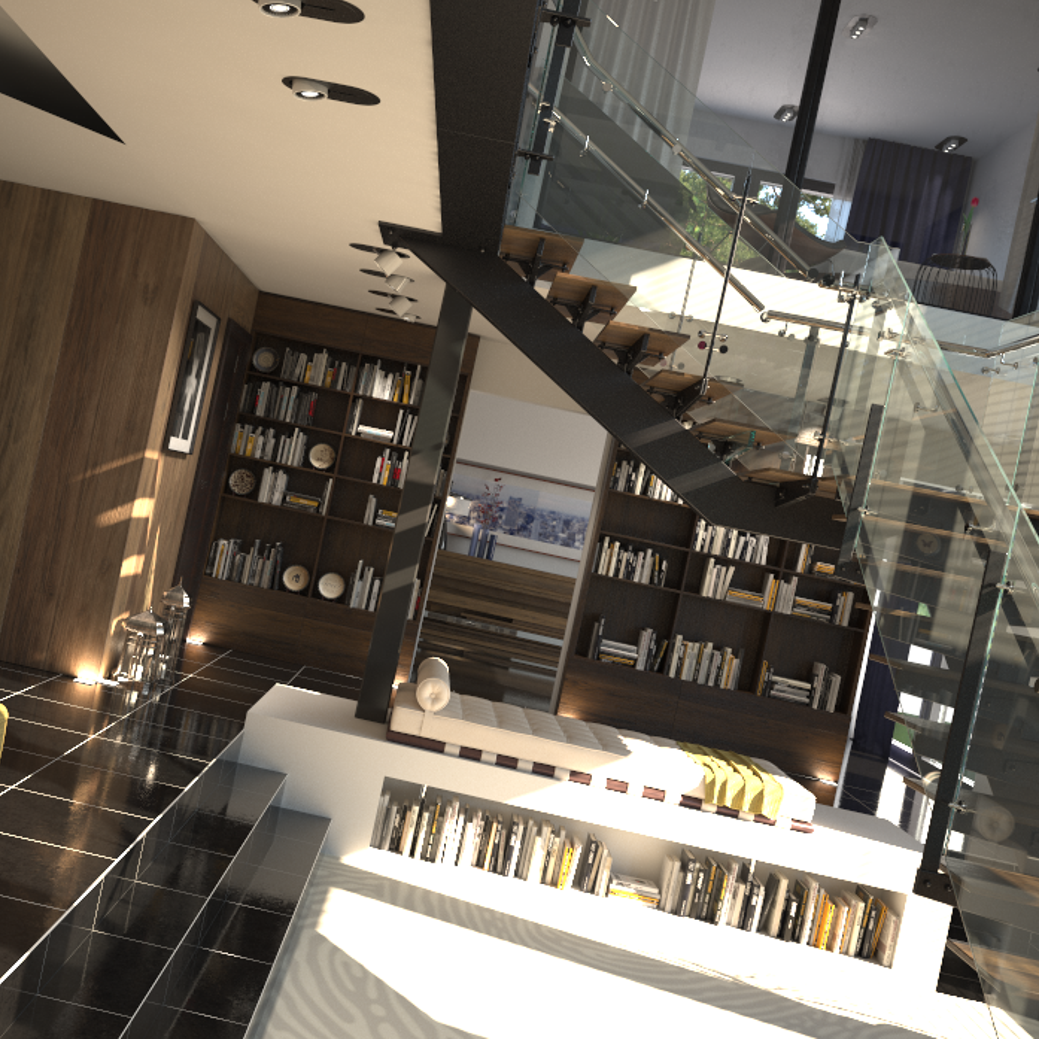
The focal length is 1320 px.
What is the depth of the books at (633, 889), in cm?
711.3
